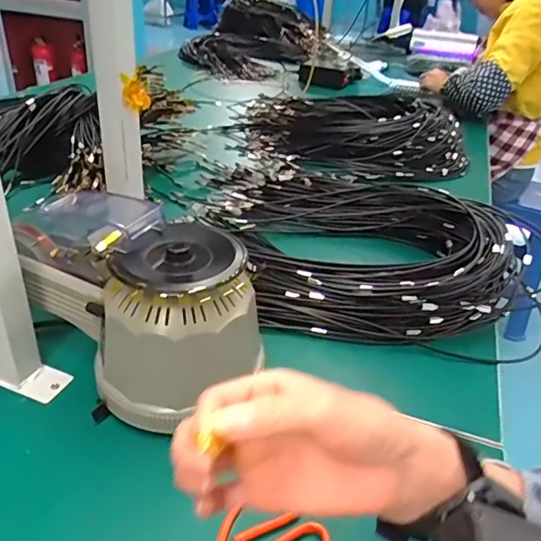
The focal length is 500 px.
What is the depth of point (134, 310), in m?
0.419
